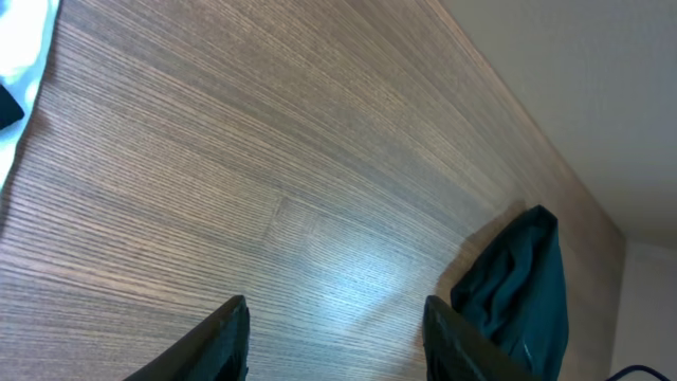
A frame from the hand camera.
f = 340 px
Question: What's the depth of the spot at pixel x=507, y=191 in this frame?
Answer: approximately 48.9 centimetres

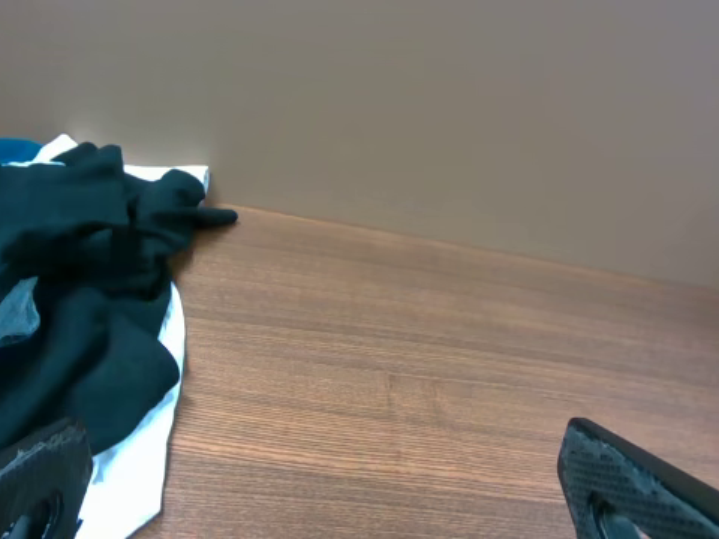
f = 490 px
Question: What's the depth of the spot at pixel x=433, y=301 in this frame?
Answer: approximately 51.2 centimetres

